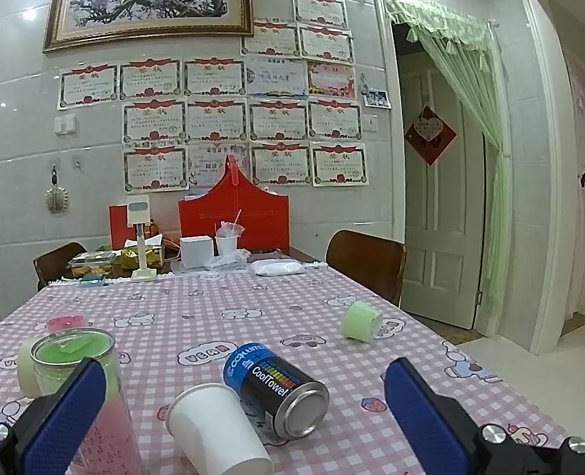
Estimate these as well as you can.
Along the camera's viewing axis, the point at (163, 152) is 137 cm out.
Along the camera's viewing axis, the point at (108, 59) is 124 cm out.
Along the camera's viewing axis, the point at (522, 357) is 179 cm out.
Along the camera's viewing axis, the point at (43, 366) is 18 cm out.
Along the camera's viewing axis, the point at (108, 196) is 133 cm out.
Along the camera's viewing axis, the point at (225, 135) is 144 cm out.
